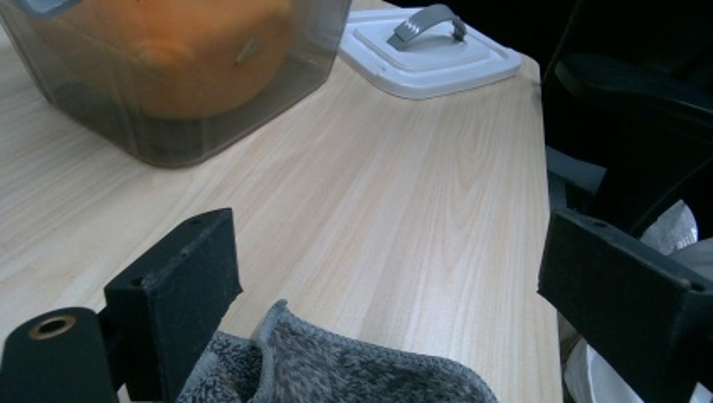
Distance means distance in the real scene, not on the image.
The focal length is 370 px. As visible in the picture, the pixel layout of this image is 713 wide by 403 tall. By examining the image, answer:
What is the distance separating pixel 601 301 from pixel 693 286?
0.055 feet

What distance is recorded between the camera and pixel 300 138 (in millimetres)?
274

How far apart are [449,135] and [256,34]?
0.604 ft

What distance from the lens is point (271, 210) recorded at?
8.69 inches

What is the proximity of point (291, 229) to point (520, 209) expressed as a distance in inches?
6.83

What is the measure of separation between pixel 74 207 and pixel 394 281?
17.6cm

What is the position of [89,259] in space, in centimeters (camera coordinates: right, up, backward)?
(-12.8, -2.8, -17.4)

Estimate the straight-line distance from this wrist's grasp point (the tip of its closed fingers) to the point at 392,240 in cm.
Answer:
11.4

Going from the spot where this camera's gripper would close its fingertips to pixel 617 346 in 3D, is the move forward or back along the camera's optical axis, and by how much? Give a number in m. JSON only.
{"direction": "back", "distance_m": 0.041}

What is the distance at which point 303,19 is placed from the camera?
0.248 meters

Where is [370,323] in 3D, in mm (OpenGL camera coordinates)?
(7, -62, -185)

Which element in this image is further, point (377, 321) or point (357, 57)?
point (357, 57)

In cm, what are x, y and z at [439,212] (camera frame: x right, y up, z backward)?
(5.7, -0.7, -25.3)

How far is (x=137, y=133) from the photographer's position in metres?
0.206

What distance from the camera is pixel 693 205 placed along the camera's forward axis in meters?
1.206

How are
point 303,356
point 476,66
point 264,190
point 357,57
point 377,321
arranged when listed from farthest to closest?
point 476,66, point 357,57, point 264,190, point 377,321, point 303,356

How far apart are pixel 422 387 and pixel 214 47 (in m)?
0.193

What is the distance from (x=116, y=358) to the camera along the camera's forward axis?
0.058m

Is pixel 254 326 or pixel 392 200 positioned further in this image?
pixel 392 200

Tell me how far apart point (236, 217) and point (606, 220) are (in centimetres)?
51.3

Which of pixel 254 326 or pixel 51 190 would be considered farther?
pixel 51 190

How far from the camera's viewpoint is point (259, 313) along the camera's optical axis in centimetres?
17.6

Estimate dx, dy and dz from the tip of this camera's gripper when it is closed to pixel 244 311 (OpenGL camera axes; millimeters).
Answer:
(-63, -45, -61)

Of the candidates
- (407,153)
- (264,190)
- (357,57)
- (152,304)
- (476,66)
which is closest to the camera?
(152,304)

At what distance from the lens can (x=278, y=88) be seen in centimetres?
26.7

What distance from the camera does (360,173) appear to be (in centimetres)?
26.2

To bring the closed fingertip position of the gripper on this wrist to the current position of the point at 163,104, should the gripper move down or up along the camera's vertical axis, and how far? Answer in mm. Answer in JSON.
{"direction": "up", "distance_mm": 59}
